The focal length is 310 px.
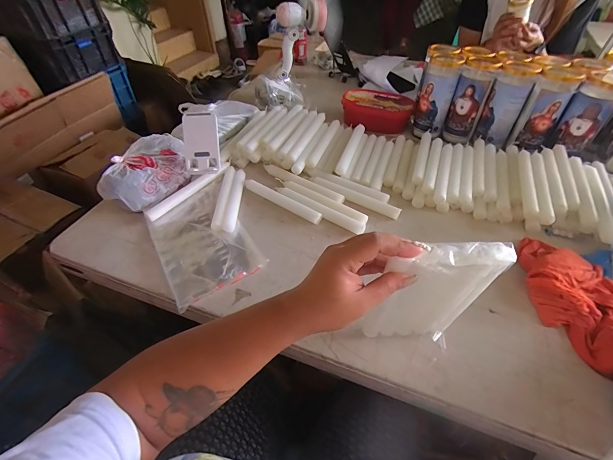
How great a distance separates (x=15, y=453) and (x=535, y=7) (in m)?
1.626

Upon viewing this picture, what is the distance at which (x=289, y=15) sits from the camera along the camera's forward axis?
813mm

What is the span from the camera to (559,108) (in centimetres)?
65.2

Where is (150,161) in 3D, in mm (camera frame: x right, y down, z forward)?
(-320, -140, 631)

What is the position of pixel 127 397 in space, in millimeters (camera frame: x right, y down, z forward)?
(-167, 157, 287)

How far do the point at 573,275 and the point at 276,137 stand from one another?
0.608 meters

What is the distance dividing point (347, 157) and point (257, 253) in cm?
33.1

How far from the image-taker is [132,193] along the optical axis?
0.588m

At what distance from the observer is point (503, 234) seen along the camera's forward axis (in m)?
0.564

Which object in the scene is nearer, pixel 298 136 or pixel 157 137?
pixel 157 137

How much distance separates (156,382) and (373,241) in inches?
9.51

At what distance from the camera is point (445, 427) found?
716mm

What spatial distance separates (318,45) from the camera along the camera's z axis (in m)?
1.225

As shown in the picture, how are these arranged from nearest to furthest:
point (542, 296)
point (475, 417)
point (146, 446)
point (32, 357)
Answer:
point (146, 446) < point (475, 417) < point (542, 296) < point (32, 357)

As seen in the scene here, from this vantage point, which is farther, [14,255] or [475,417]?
[14,255]

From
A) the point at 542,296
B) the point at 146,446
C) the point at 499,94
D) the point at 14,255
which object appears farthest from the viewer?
the point at 14,255

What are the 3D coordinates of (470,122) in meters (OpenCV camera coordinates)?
(0.396, -0.259, 0.744)

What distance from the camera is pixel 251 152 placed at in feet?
2.292

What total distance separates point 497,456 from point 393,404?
17.12 inches

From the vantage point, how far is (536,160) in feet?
2.090

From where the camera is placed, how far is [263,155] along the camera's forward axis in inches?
27.82

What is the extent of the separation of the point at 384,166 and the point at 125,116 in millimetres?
2106

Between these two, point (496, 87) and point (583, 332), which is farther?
point (496, 87)
